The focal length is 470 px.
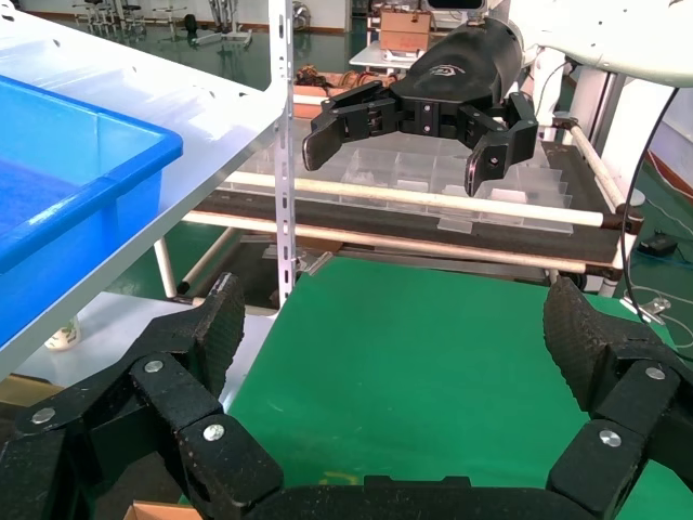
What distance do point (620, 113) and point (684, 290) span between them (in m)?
1.180

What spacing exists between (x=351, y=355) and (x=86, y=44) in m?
0.507

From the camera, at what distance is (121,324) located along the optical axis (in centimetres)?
89.1

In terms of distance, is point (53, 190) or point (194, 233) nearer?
point (53, 190)

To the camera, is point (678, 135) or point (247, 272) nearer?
point (247, 272)

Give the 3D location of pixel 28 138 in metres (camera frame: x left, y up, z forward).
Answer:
(0.249, 0.096, 0.382)

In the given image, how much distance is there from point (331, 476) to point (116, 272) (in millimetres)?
313

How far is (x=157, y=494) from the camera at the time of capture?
0.568 metres

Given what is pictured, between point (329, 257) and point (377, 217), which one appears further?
point (377, 217)

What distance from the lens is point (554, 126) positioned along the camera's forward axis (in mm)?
1466

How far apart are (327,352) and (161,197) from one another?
0.329 meters

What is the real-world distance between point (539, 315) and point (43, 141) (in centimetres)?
67.8

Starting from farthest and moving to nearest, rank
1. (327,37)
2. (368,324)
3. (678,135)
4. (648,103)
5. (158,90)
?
(327,37) → (678,135) → (648,103) → (368,324) → (158,90)

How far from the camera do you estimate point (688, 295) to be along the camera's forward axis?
225.7 centimetres

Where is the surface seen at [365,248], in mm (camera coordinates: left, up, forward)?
(-46, 26, 1111)

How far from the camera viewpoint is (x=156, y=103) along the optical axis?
0.555m

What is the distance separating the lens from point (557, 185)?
3.731ft

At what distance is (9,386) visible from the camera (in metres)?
0.691

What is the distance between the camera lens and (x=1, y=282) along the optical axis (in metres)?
0.254

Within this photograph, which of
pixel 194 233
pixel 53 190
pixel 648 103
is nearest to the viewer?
pixel 53 190

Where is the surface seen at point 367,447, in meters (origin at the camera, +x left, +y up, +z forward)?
(-0.025, -0.217, 0.540)

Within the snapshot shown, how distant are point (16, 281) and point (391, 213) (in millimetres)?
886

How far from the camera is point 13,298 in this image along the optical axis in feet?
0.871
